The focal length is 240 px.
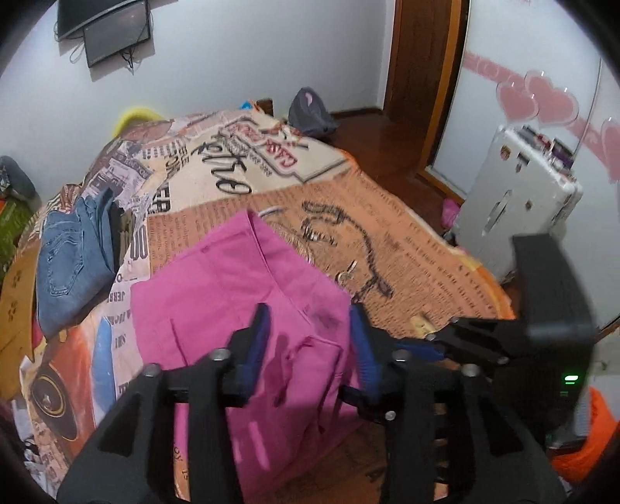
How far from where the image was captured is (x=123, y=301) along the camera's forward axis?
22.9 cm

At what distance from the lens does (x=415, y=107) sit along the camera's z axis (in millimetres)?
1648

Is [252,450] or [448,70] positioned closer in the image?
[252,450]

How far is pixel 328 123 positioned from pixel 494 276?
1.348 meters

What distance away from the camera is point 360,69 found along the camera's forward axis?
1616mm

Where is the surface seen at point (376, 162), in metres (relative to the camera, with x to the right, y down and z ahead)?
(0.426, -0.573, 1.444)

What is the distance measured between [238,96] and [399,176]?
1.190m

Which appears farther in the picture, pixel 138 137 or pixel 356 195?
pixel 138 137

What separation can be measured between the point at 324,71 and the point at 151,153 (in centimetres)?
160.1

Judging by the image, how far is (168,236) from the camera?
0.311 m

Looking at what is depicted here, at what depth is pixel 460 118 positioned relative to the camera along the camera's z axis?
0.910 meters

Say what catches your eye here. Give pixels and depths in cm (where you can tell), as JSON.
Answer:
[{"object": "wooden door", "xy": [422, 58]}, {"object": "pink pants", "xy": [232, 291], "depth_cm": 20.6}, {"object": "printed bed blanket", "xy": [407, 240], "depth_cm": 34.5}, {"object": "white case", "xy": [515, 209]}]

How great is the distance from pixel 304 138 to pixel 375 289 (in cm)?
39.4

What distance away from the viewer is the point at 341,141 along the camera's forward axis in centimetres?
160.4

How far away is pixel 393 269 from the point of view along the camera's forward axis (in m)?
0.298

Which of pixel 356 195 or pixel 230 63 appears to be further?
pixel 230 63

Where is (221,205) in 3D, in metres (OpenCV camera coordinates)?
(-0.142, -0.071, 0.358)

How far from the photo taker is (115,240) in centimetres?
31.7
